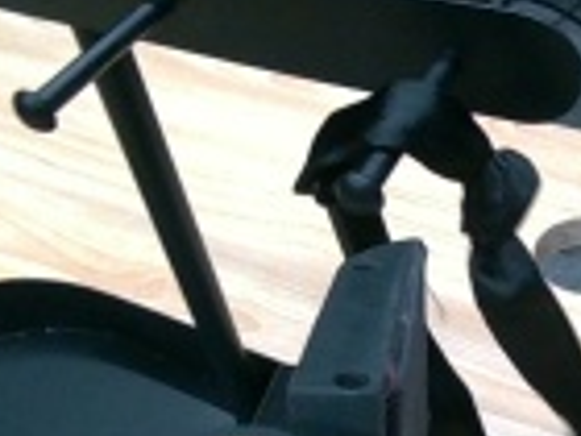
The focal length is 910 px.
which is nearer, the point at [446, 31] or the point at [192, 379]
the point at [446, 31]
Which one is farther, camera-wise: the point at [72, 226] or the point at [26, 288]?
the point at [72, 226]
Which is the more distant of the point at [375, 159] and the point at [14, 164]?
the point at [14, 164]
